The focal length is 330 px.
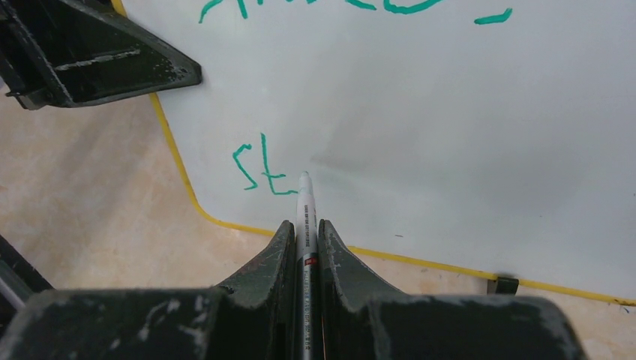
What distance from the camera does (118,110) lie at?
1.263ft

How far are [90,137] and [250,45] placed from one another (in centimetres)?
31.5

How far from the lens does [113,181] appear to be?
14.18 inches

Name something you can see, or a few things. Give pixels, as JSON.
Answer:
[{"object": "white marker", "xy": [305, 214]}]

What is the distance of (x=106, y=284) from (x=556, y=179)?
15.54 inches

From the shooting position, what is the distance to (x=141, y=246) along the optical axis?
332mm

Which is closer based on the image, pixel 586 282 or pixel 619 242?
pixel 619 242

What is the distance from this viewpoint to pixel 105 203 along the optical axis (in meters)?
0.355

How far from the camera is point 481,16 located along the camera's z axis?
13.8 cm

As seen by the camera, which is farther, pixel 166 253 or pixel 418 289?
pixel 166 253

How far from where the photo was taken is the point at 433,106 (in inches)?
6.62

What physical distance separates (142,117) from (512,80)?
371mm

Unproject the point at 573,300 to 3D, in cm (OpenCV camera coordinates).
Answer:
(19.3, 8.9, 24.2)

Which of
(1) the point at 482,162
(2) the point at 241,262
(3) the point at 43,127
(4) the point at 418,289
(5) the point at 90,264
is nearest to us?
(1) the point at 482,162

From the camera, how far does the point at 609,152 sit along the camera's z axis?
158mm

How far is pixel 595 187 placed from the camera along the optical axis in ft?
0.560

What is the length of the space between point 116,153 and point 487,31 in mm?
384

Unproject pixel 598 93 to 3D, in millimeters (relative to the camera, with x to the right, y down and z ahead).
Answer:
(125, -40, 143)
